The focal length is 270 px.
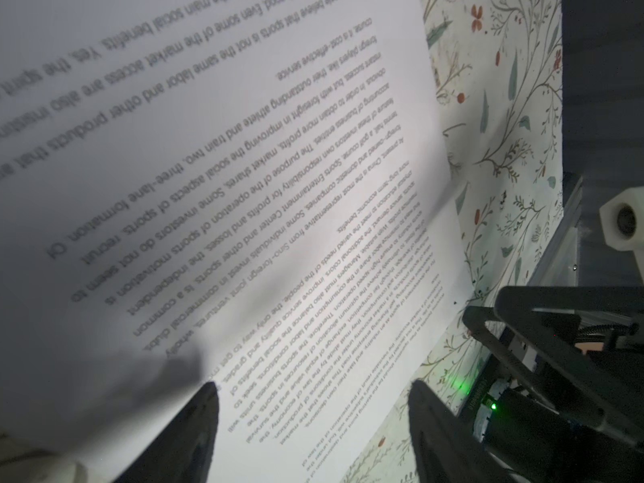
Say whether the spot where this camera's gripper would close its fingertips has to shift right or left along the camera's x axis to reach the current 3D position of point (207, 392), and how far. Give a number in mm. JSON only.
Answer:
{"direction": "left", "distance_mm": 33}

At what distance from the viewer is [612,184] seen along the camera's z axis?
0.36m

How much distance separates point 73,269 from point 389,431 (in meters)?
0.21

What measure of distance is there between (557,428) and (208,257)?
1.043 ft

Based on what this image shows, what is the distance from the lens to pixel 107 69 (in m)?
0.07

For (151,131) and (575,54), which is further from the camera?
(575,54)

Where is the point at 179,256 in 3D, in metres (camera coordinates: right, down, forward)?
(-0.047, 0.005, 0.089)

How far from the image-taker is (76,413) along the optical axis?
0.08 meters

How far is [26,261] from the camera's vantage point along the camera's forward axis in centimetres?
6.7

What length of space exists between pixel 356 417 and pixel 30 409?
149 millimetres

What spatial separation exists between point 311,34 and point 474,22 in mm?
121

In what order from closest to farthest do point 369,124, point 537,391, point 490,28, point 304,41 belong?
point 304,41, point 369,124, point 490,28, point 537,391

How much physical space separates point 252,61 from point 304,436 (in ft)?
0.53

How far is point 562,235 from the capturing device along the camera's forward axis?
0.37 m

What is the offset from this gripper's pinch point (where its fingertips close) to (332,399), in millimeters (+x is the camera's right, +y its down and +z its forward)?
(9, 30, 55)

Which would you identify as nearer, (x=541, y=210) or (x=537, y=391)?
(x=537, y=391)

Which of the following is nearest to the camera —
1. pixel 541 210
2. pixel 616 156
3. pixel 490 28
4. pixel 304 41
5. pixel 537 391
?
pixel 304 41

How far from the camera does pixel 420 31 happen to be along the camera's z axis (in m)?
0.14

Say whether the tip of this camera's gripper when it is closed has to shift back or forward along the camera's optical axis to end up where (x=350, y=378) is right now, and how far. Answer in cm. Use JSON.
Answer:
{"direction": "forward", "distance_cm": 6.2}

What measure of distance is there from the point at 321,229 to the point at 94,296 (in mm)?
83

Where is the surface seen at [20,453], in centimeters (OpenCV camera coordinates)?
(-8.5, 5.5, 7.3)

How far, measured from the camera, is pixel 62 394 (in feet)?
0.25

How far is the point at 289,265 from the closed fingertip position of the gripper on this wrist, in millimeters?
48

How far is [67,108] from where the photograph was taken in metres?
0.07

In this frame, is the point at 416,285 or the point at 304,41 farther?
the point at 416,285

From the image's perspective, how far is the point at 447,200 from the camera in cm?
18.2

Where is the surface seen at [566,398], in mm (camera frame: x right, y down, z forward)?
(171, 103, 197)
